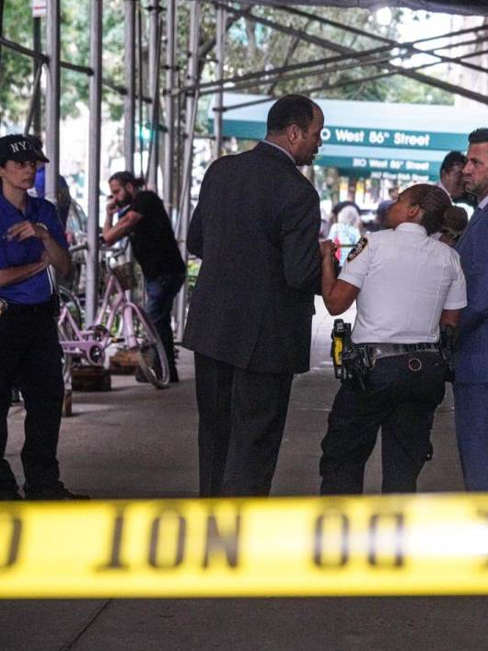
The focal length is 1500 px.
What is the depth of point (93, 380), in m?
12.078
